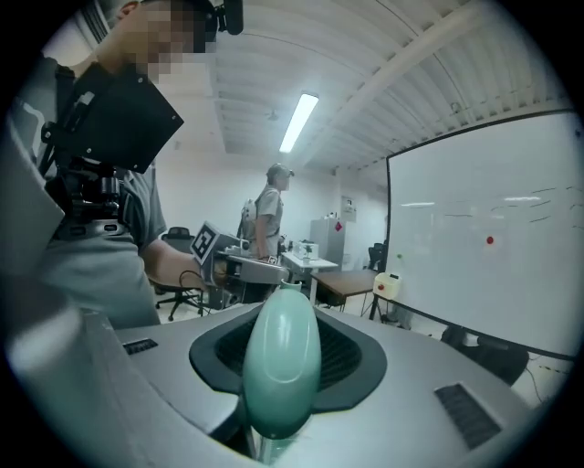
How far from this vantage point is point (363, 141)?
233.9 cm

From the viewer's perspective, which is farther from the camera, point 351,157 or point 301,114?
point 351,157

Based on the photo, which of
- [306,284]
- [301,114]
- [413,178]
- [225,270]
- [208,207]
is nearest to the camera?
[225,270]

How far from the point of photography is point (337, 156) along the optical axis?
3.278m

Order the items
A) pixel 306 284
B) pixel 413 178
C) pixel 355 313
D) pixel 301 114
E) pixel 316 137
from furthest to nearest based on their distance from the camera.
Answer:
pixel 306 284
pixel 316 137
pixel 355 313
pixel 301 114
pixel 413 178

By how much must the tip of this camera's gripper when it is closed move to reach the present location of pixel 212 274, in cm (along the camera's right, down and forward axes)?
(-13.0, 2.3, 10.9)

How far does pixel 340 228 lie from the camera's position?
3193 millimetres

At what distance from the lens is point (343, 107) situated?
169.9 centimetres

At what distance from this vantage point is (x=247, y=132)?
2629 millimetres

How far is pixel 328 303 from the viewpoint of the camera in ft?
7.840

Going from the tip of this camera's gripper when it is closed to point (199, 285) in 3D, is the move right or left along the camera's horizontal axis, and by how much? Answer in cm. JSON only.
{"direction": "left", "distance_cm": 18.4}

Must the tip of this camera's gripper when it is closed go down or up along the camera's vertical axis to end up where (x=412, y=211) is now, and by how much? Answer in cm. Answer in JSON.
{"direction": "up", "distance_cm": 17.4}

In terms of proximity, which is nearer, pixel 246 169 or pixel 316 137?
pixel 316 137

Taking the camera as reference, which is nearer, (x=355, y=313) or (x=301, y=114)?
(x=301, y=114)

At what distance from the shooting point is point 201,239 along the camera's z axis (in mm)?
242

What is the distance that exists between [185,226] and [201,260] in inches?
139.08

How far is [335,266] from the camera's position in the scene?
7.801ft

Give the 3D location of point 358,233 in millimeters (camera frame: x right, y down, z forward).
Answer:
(2086, 80, 3987)

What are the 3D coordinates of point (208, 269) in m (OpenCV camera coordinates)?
(-0.147, 0.068, 0.220)

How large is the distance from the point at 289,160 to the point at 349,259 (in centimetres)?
331.2

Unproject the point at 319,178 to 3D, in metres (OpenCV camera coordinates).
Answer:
(0.846, -1.506, 3.777)

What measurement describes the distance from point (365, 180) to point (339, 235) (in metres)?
2.399

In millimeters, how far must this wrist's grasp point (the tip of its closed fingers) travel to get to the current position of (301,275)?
3677

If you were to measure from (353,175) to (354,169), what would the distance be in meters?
0.188

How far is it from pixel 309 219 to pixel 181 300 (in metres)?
3.322

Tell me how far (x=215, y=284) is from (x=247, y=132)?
3387 mm

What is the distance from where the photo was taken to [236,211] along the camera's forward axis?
317.9 cm
